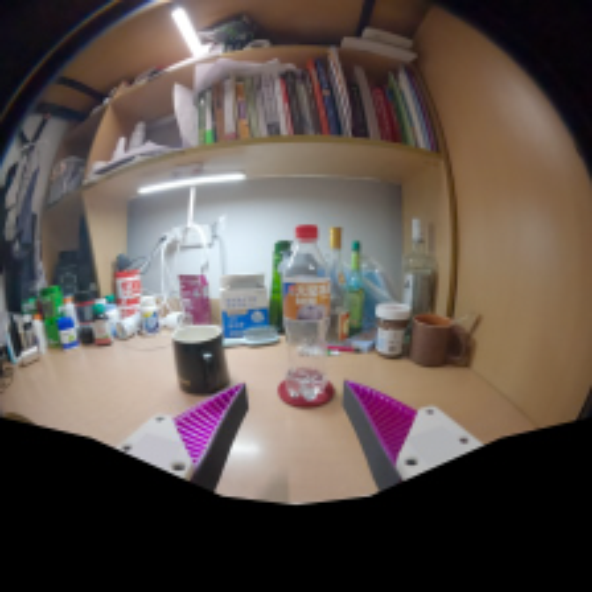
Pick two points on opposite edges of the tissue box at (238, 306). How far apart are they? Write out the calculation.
Real size: about 12.7 cm
Endpoints: (220, 306), (268, 306)
Size in the image = 268 - 220 = 48 px
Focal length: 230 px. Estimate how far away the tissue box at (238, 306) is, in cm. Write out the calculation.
Distance = focal length * real size / size in the image = 230 * 12.7 / 48 = 60.9 cm
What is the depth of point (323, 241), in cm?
80.9
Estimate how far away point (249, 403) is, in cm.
32.9
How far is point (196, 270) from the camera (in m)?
0.82
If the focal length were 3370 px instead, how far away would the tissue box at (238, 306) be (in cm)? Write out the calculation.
Distance = focal length * real size / size in the image = 3370 * 12.7 / 48 = 891.6 cm
